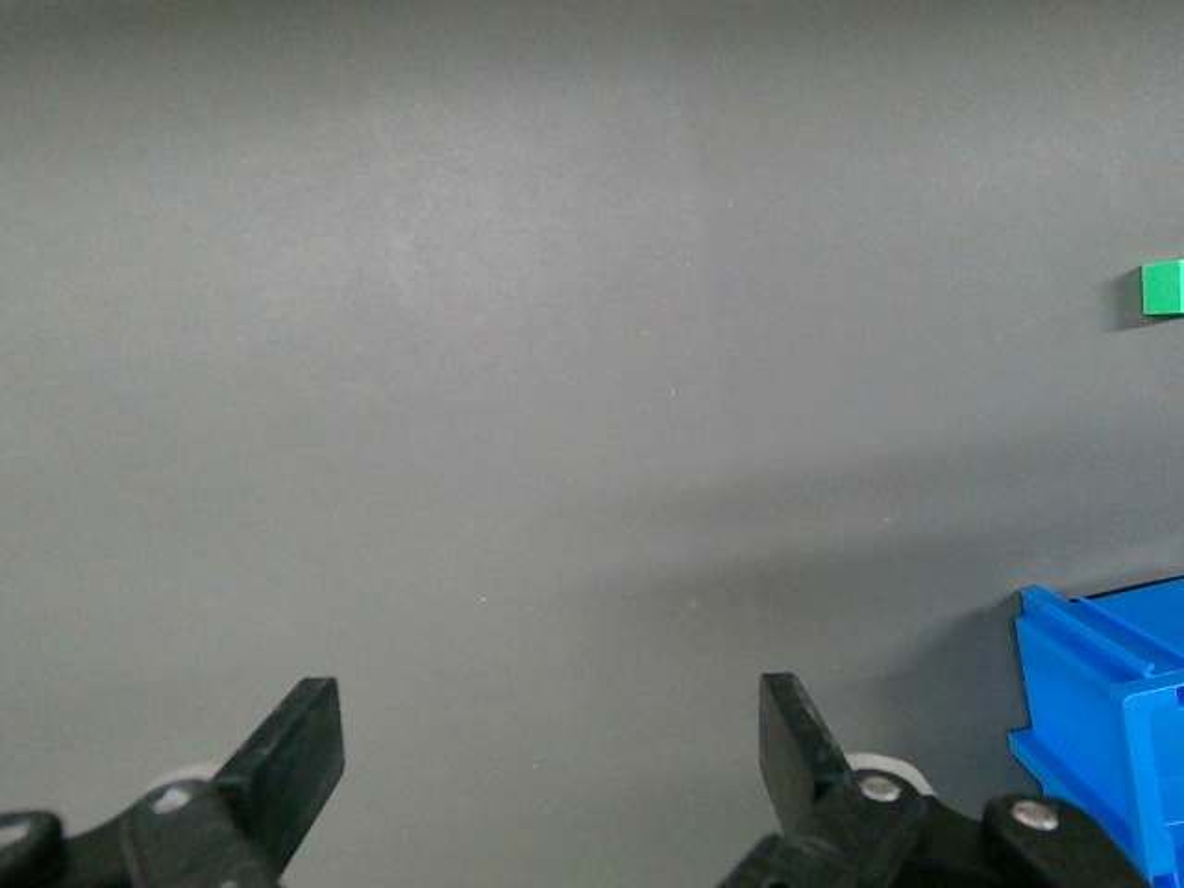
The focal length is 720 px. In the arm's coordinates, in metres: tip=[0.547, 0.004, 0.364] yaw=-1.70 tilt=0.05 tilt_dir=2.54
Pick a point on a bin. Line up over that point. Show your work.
Bin: pixel (1099, 715)
Going straight down, the gripper lands at: (595, 469)
Gap right in the image ≈ 0.309 m
Gap up in the image ≈ -0.141 m
Image right, in the arm's axes = (cos(yaw), sin(yaw)) = (cos(-1.70), sin(-1.70)) = (-0.129, -0.992)
Image up, in the arm's axes = (-sin(yaw), cos(yaw)) = (0.992, -0.129)
Move = gap right × image right + gap up × image up = 0.309 × (-0.129, -0.992) + (-0.141) × (0.992, -0.129) = (-0.180, -0.288) m
New position = tip + move = (0.547, 0.004) + (-0.180, -0.288) = (0.367, -0.284) m
Length of the move = √((-0.180)² + (-0.288)²) = 0.340 m
Lined up before the move (within 0.02 m)? 0.340 ≥ 0.02, so no
